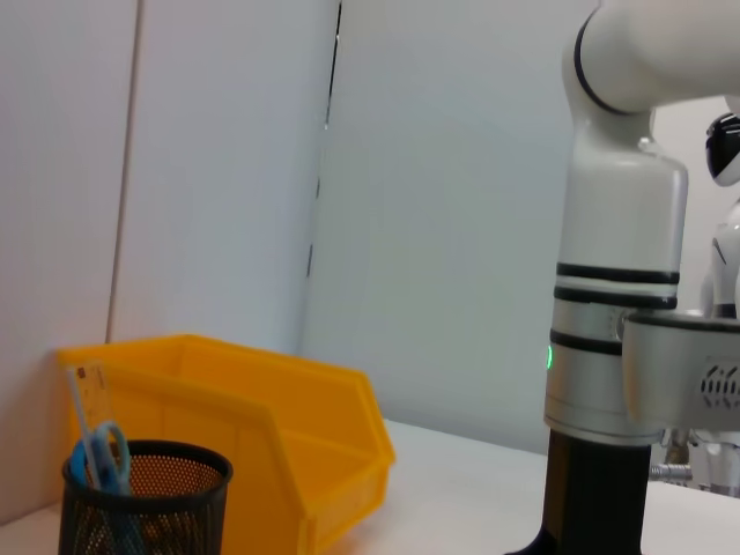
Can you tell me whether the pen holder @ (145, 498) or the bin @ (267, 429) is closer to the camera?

The pen holder

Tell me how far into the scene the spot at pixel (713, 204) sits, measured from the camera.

93.3 inches

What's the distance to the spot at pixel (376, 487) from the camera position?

20.9 inches

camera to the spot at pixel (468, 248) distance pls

34.8 inches

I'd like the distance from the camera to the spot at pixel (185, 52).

24.6 inches

